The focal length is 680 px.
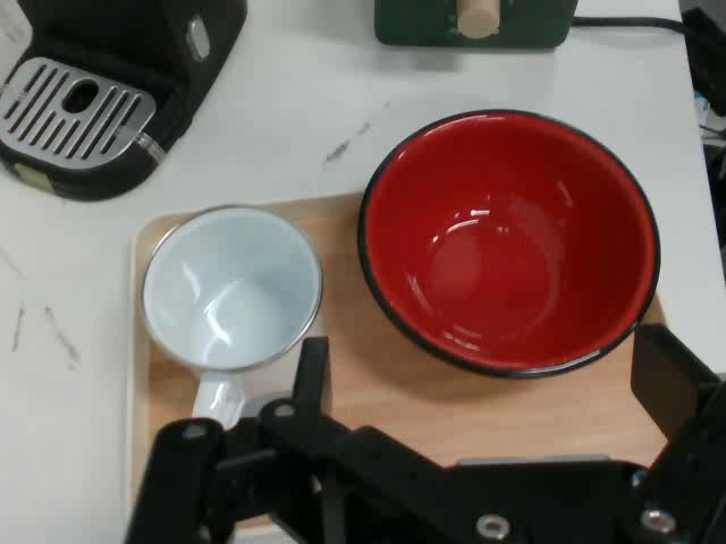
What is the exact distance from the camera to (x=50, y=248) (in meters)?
0.43

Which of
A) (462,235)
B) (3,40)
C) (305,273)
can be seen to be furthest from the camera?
(3,40)

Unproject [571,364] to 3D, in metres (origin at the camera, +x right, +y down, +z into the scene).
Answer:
(0.101, 0.045, 0.335)

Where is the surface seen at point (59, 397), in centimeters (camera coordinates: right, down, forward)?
(-17.0, 7.1, 38.7)

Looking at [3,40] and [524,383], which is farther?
[3,40]

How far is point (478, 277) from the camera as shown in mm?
404

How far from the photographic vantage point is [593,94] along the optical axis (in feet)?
1.54

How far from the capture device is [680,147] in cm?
45.2

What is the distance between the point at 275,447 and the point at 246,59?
16.09 inches

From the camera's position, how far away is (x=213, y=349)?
349mm

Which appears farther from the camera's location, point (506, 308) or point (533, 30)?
point (533, 30)

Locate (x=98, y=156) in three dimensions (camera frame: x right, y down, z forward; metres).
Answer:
(-0.161, -0.069, 0.419)

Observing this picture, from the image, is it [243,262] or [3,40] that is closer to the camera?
[243,262]

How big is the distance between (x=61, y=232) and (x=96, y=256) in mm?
30

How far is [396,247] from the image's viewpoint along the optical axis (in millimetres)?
391

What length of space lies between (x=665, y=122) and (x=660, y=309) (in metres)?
0.14

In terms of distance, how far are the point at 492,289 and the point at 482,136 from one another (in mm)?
89

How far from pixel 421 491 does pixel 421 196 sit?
0.31 meters

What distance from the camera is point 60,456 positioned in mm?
373

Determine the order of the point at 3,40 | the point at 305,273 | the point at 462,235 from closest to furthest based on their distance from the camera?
1. the point at 305,273
2. the point at 462,235
3. the point at 3,40

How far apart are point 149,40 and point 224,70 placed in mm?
76

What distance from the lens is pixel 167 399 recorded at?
1.258 feet

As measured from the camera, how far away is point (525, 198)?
0.41 meters
